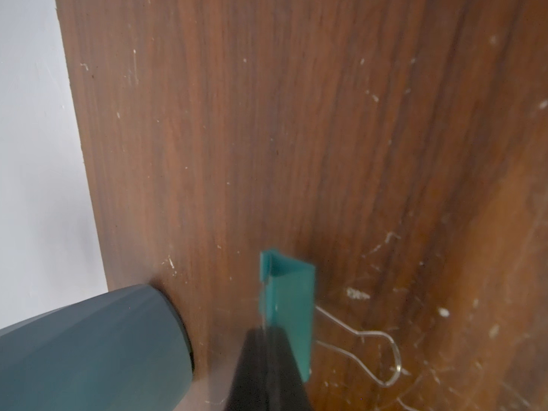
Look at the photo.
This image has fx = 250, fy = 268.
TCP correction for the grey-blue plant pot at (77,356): Left by 11.8 cm, then down by 7.2 cm
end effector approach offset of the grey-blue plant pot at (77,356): 4.2 cm
